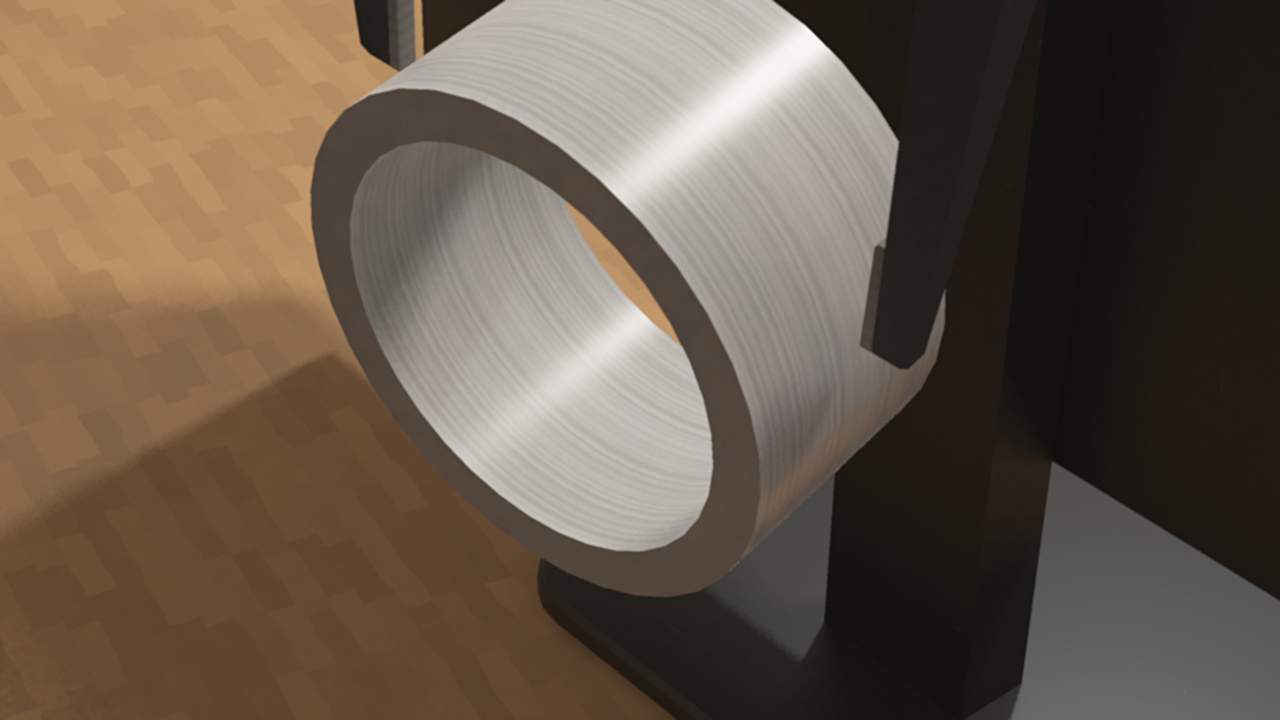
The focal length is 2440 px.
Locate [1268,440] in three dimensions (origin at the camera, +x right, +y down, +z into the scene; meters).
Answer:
(0.151, 0.019, 0.586)

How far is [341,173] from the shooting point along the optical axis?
1.279 ft

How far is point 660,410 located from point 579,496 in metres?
0.03

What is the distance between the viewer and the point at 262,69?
3.319 ft

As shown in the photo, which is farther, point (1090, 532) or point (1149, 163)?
point (1090, 532)

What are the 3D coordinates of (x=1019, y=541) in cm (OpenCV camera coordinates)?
(10.2, 4.9, 65.4)

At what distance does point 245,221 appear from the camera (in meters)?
0.91

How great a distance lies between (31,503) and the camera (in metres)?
0.77

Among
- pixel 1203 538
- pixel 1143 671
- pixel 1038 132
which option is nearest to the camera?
pixel 1038 132

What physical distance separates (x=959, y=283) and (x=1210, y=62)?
0.290 ft

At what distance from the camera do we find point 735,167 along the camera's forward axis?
355mm

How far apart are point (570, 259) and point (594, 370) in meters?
0.02

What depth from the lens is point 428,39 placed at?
0.81 meters

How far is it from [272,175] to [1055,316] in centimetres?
41.2

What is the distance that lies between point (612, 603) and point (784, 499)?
1.151 feet

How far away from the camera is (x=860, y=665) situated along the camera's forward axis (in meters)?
0.70

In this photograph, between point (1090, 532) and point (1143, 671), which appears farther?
point (1090, 532)

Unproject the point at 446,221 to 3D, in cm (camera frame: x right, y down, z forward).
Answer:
(-3.3, -2.4, 41.8)

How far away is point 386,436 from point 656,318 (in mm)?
115

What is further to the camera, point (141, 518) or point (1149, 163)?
point (141, 518)

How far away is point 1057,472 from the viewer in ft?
2.54

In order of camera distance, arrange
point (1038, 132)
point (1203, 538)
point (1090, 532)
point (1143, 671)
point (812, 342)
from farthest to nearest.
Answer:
point (1090, 532)
point (1143, 671)
point (1203, 538)
point (1038, 132)
point (812, 342)

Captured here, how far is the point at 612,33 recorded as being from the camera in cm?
36.6
